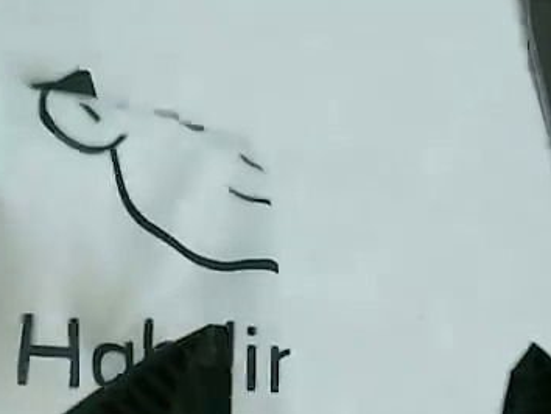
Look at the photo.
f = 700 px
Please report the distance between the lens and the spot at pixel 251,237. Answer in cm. 28.5 centimeters
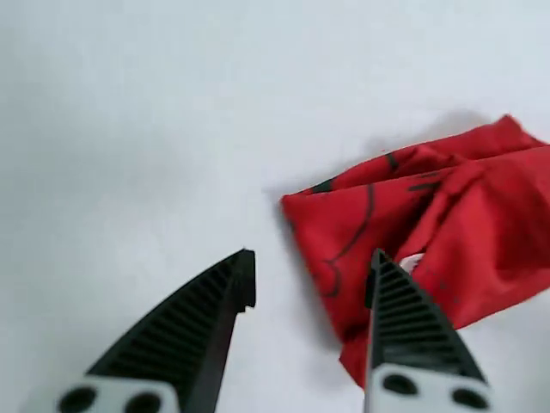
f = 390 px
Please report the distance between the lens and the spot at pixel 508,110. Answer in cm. 23.0 centimeters
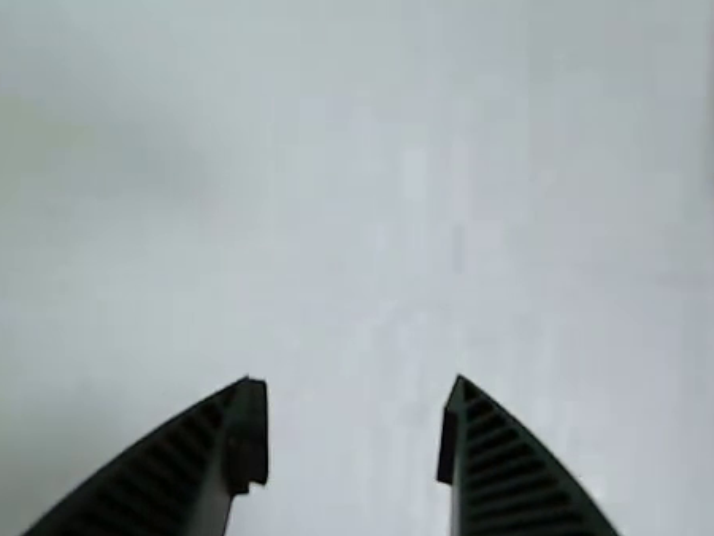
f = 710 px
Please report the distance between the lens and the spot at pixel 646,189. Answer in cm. 19.2 centimeters
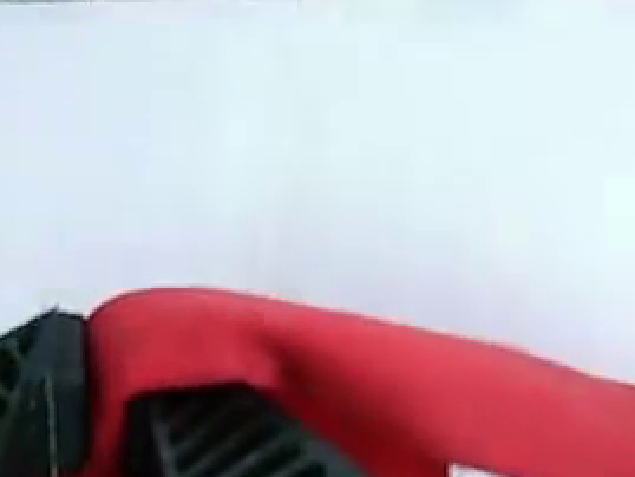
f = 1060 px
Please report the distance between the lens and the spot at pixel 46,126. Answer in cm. 47.9 centimeters
